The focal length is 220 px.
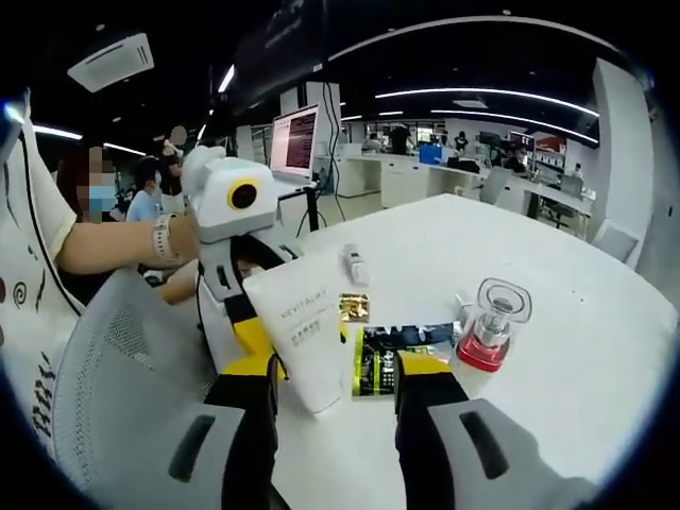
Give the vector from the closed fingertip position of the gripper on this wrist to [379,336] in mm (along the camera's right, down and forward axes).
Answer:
(49, 58, 167)

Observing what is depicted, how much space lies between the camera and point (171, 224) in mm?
204

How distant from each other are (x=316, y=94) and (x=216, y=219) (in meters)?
5.013

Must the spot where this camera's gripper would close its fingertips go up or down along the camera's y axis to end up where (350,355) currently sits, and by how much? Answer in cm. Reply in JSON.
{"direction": "down", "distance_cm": 7.5}

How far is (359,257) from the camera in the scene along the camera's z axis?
0.446 meters

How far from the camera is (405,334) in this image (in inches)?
11.54

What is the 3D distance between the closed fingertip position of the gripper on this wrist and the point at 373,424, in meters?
0.136

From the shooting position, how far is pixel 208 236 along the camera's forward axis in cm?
17.0

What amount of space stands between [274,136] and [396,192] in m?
2.343

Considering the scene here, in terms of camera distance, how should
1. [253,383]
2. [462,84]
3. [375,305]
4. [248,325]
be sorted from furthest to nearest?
[462,84] > [375,305] > [248,325] > [253,383]

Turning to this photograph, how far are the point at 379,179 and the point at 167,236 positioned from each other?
159.43 inches

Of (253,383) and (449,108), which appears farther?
(449,108)

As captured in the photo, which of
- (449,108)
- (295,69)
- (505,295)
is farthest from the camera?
(449,108)

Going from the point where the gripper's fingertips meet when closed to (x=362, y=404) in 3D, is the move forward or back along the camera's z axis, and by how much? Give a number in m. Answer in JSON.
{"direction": "forward", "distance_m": 0.080}

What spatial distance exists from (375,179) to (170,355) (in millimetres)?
4056

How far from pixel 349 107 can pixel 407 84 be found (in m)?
1.544

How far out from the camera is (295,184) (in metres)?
0.636

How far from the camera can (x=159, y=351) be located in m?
0.230

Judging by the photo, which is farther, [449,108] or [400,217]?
[449,108]

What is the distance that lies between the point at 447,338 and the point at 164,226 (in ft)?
1.290

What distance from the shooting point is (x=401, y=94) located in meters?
4.175

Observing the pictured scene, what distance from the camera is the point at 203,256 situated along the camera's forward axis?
169 millimetres

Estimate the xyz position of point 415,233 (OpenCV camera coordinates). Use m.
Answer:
(0.226, -0.063, 0.610)

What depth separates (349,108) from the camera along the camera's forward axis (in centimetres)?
460.0

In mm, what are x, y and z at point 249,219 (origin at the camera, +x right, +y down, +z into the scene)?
(-78, -32, 188)

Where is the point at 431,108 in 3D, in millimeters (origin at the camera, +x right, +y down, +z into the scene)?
(2400, -3688, 4405)
